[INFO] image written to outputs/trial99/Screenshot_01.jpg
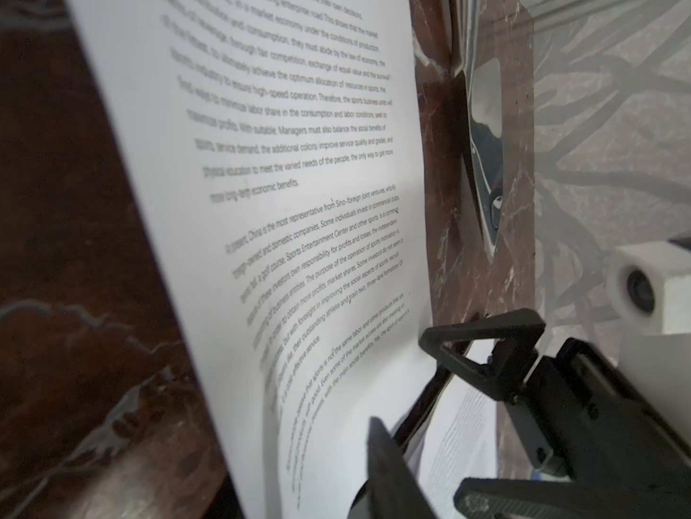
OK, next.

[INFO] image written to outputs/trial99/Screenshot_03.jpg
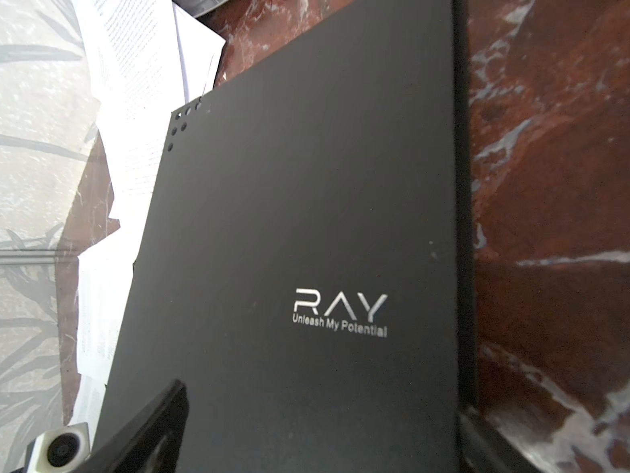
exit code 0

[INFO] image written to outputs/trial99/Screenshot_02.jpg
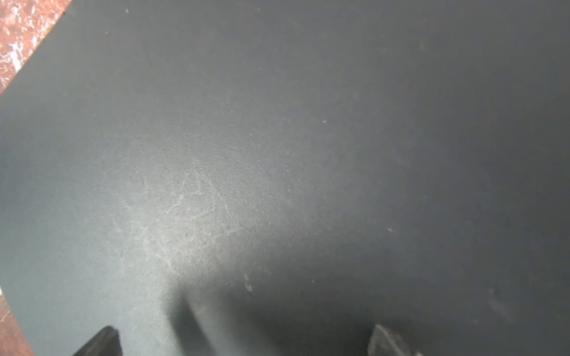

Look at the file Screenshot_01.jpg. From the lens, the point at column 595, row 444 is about 7.0 inches away.
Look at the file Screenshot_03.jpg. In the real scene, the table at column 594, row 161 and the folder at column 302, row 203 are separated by 4.3 inches, point to point.
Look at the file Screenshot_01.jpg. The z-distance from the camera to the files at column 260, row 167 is 4.6 inches.
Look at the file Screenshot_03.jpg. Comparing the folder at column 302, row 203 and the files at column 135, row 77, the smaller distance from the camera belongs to the folder.
